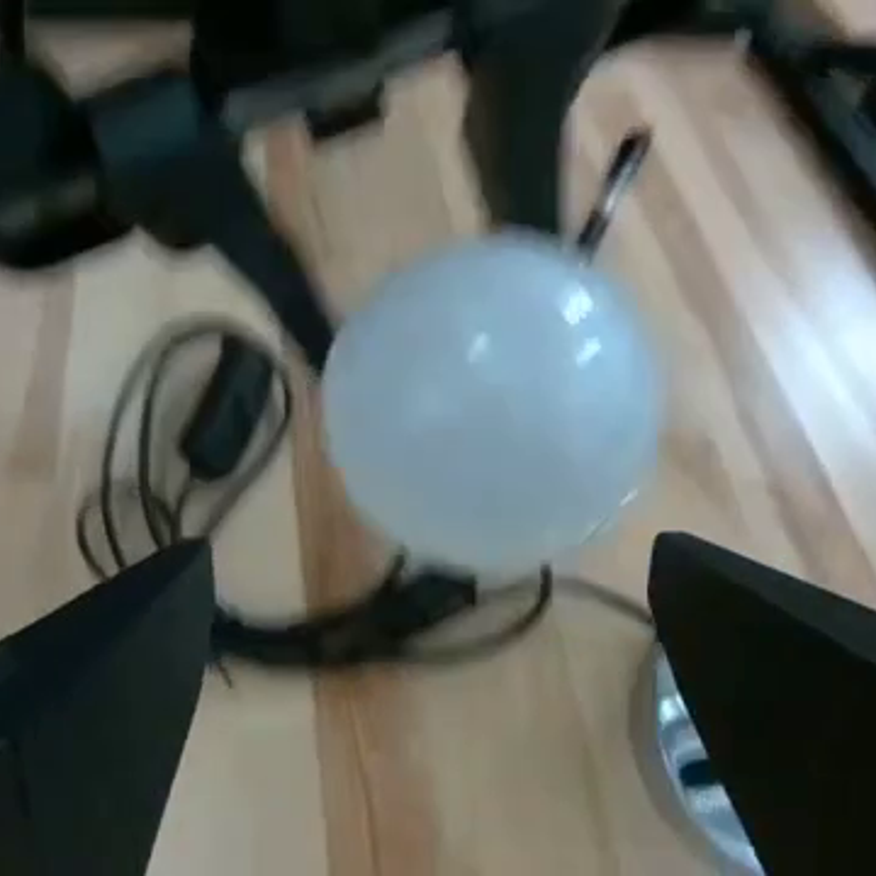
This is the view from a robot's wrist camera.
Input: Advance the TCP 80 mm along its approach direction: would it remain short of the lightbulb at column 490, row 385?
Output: no
